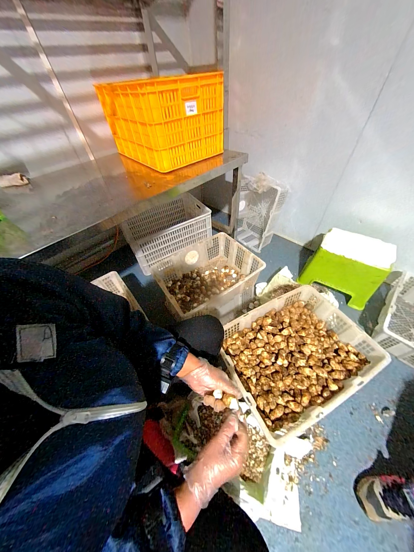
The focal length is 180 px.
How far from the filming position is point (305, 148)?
3.754 ft

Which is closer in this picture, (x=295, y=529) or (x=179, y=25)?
(x=295, y=529)

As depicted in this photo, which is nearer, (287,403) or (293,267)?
(287,403)

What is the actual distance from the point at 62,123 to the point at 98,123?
0.170m

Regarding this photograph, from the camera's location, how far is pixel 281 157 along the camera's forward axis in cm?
121.8

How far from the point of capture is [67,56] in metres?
0.792

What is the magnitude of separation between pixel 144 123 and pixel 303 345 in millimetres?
1052

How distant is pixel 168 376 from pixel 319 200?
140.4cm

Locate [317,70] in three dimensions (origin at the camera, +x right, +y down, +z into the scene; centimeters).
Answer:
(56.2, -104.4, 92.2)

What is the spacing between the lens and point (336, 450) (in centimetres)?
66.8

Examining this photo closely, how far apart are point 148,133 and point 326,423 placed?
1382 millimetres

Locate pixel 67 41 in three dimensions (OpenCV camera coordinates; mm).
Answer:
(-598, -1007, 778)

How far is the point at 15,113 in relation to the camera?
79.2 centimetres

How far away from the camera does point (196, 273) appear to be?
1.017 metres

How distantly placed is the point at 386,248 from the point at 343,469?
973mm

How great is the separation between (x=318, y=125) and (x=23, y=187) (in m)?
1.600

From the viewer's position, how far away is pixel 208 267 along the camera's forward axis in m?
1.100

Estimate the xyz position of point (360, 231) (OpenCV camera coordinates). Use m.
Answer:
(0.941, -0.272, 1.108)

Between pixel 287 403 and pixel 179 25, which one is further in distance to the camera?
pixel 179 25

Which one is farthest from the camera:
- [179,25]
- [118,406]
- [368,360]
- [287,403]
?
[179,25]

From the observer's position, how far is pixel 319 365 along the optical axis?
60.3 centimetres

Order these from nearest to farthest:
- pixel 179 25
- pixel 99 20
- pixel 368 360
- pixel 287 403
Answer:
pixel 287 403, pixel 368 360, pixel 99 20, pixel 179 25

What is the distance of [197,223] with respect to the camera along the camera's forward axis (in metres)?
1.229
